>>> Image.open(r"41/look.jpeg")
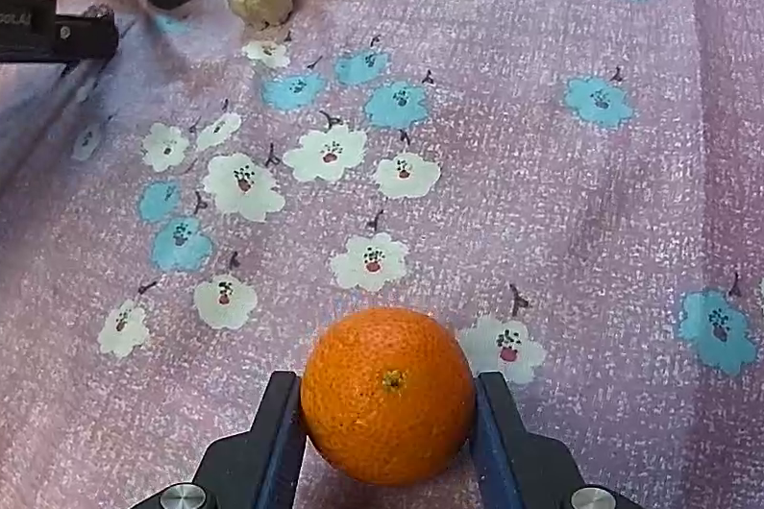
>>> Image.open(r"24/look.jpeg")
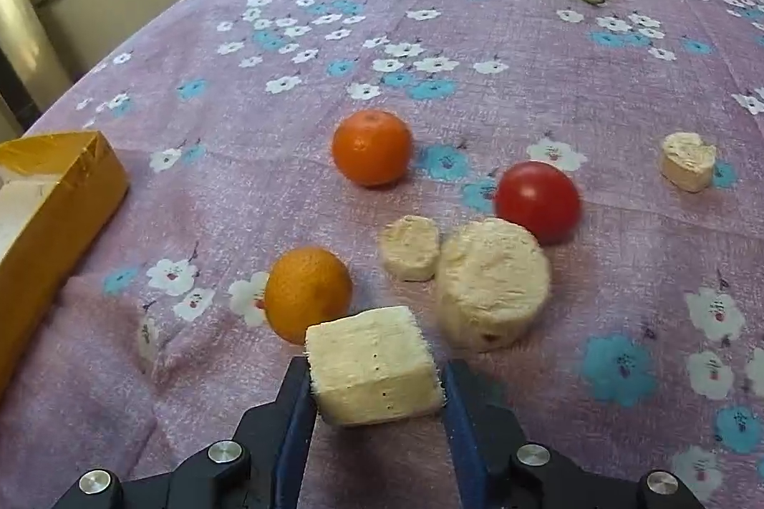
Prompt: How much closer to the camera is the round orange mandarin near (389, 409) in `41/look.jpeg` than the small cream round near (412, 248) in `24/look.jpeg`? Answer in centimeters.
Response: 5.1 cm

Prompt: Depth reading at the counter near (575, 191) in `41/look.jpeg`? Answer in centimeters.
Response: Around 15.8 cm

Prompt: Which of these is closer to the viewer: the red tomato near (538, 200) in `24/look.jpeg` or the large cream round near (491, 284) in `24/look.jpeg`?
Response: The large cream round

